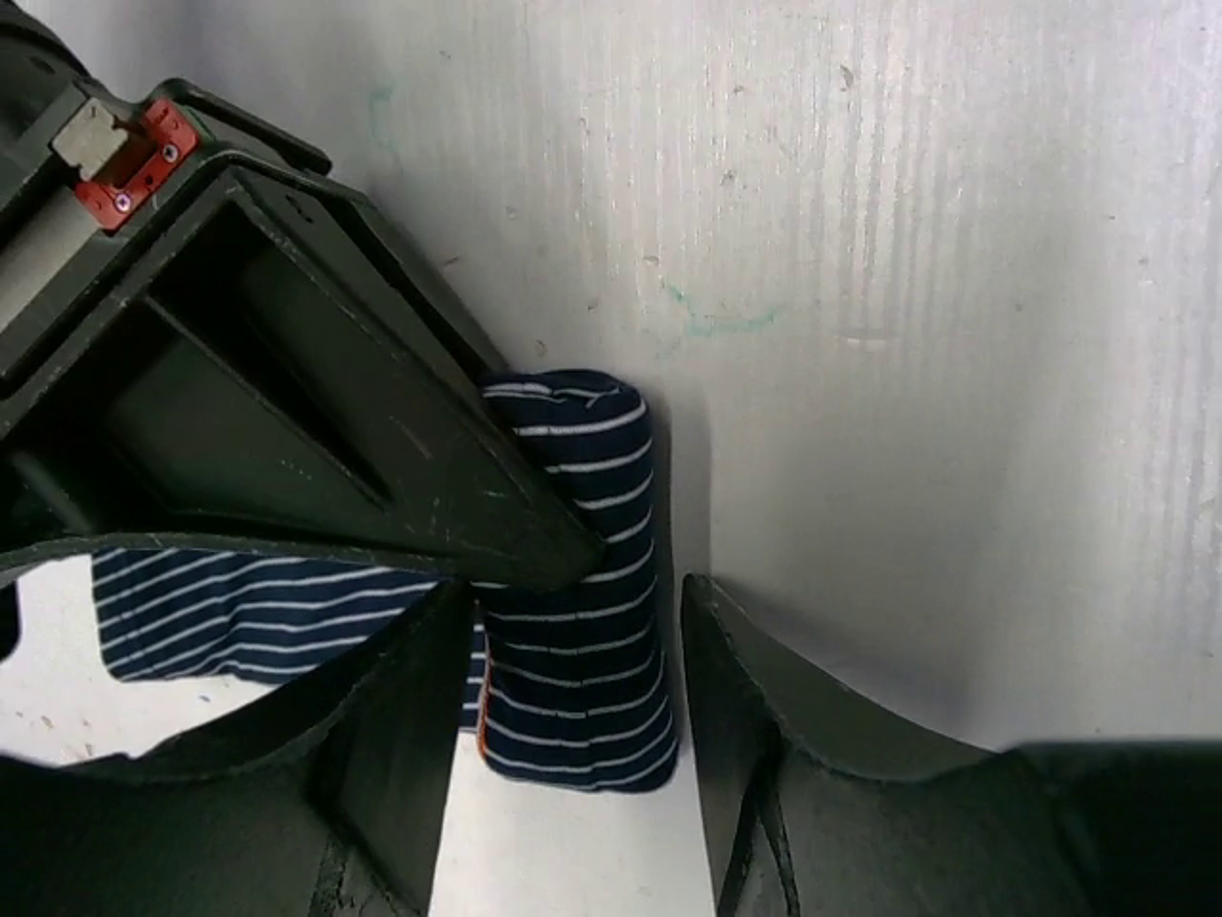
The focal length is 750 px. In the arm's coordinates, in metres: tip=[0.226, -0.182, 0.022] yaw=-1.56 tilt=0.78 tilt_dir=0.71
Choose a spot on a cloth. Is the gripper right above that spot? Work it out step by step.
Cloth: pixel (566, 702)
Where the gripper would land: (582, 587)
Gap right in the picture ≈ 0.004 m
Gap up in the picture ≈ -0.018 m
Picture right, in the arm's axes = (cos(yaw), sin(yaw)) = (cos(-1.56), sin(-1.56)) = (0.011, -1.000)
Picture up, in the arm's axes = (-sin(yaw), cos(yaw)) = (1.000, 0.011)
Move = gap right × picture right + gap up × picture up = 0.004 × (0.011, -1.000) + (-0.018) × (1.000, 0.011) = (-0.018, -0.004) m
Goal = tip + move = (0.226, -0.182) + (-0.018, -0.004) = (0.208, -0.186) m
Distance to move = √((-0.018)² + (-0.004)²) = 0.018 m
Lined up (within 0.02 m)? 0.018 < 0.02, so yes
